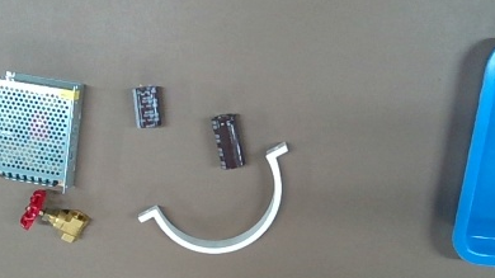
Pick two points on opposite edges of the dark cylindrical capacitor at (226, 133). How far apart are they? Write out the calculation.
Actual span ≈ 6.3 cm
Edges: (223, 114), (233, 168)
Span in pixels = sqrt((233 - 223)^2 + (168 - 114)^2) = 55 px
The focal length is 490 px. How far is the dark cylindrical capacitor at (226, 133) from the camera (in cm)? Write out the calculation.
Depth = focal length * actual span / span in pixels = 490 * 6.3 / 55 = 56.1 cm
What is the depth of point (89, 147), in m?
0.61
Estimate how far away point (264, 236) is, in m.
0.62
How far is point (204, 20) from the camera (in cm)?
57.0
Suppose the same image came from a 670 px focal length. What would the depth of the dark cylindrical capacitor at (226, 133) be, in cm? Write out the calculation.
Depth = focal length * actual span / span in pixels = 670 * 6.3 / 55 = 76.7 cm
